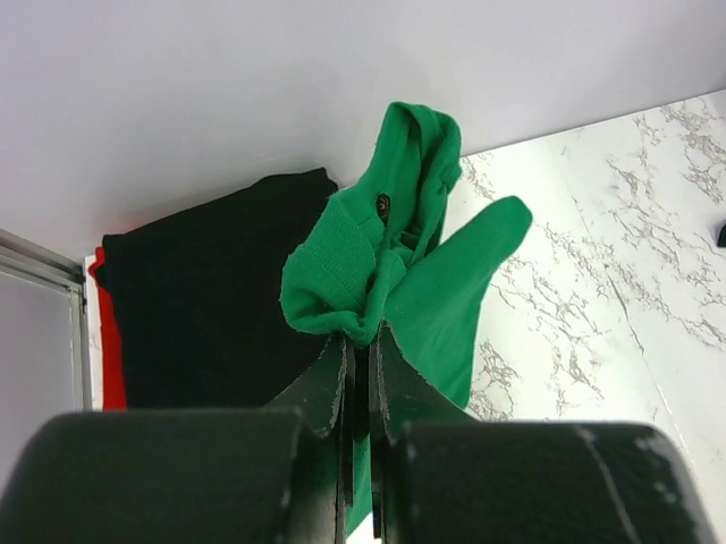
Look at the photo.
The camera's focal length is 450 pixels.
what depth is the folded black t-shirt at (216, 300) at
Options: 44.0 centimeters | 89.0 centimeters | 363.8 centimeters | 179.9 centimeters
44.0 centimeters
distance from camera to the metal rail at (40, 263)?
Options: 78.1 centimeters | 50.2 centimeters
50.2 centimeters
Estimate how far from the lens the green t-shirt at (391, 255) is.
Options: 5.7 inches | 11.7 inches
5.7 inches
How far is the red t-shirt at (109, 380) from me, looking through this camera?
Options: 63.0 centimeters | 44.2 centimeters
44.2 centimeters
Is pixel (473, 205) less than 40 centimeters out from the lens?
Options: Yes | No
No
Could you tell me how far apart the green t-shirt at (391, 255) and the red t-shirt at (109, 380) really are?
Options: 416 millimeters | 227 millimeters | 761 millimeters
416 millimeters
